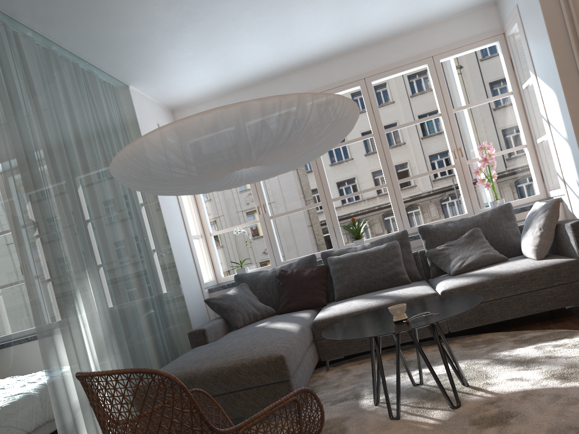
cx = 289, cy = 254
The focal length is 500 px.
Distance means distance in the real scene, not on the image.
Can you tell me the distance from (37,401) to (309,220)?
194 ft

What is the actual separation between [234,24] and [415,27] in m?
2.01

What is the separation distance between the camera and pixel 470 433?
209 cm

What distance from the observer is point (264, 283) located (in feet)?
15.3

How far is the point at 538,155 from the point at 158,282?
3716 mm

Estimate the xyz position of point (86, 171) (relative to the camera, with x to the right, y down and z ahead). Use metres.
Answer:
(-1.41, -0.58, 3.47)

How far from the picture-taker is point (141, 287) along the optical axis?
380cm

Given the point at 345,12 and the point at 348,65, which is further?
the point at 348,65

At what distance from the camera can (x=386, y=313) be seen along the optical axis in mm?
2781

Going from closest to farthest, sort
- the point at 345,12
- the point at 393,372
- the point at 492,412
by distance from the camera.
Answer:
the point at 492,412
the point at 393,372
the point at 345,12

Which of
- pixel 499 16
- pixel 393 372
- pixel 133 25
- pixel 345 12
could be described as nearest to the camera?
pixel 393 372

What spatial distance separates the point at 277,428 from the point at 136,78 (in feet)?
10.7

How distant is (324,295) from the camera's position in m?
4.37

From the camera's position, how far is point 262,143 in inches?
96.0

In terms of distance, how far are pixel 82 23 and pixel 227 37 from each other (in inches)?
46.3

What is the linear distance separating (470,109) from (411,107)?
7.13 m

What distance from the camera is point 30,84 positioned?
3.10 m

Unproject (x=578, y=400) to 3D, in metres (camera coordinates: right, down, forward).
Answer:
(1.23, 0.62, 2.13)

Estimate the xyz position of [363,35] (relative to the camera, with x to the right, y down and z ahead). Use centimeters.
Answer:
(71, -210, 480)

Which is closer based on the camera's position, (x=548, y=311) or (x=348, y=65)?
(x=548, y=311)

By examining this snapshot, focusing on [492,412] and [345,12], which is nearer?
[492,412]

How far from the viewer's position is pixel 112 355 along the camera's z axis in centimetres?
321

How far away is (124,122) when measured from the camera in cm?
426
